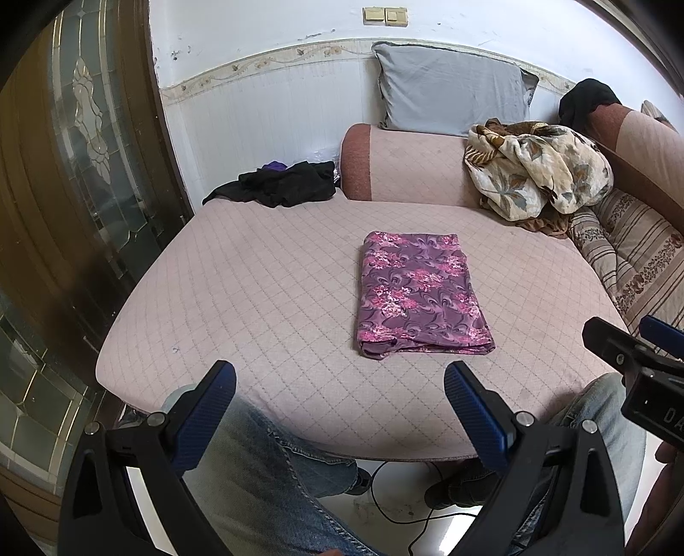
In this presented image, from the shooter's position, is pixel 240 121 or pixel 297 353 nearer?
pixel 297 353

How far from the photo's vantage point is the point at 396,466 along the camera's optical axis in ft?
1.856

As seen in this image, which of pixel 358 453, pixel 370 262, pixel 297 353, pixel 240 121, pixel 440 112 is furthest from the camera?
pixel 240 121

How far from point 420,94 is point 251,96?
2.248 feet

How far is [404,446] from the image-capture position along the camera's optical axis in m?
0.310

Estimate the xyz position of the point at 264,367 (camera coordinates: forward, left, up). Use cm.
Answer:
(38.5, 11.8, -12.9)

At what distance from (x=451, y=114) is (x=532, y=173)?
1.211ft

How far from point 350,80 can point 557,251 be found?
0.939 metres

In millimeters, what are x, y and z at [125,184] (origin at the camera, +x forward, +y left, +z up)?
(727, 859, 404)

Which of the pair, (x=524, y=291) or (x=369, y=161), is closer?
(x=524, y=291)

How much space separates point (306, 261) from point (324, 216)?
21.4cm

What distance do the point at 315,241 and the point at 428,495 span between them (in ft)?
2.395

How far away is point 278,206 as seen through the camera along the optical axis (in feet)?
2.568

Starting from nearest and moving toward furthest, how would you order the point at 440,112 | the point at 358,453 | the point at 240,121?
the point at 358,453 → the point at 440,112 → the point at 240,121

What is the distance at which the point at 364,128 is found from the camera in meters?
0.837

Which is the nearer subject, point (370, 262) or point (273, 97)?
point (370, 262)

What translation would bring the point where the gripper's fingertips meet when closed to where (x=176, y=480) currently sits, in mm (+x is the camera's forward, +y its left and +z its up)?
(-89, 40, -14)

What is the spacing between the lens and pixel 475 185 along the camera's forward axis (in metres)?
0.736

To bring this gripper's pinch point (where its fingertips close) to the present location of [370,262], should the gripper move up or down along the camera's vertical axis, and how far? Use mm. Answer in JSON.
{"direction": "up", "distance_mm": 79}

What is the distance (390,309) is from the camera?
41.7 cm

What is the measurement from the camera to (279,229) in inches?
27.33

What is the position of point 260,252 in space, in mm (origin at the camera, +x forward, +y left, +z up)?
(617, 195, 80)

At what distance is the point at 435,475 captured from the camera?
52.5 centimetres

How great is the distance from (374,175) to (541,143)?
55.1 centimetres

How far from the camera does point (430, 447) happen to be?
1.000 feet

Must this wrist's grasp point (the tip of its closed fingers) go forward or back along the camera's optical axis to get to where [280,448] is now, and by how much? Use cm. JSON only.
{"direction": "forward", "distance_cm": 12.3}

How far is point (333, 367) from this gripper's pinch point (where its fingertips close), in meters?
0.267
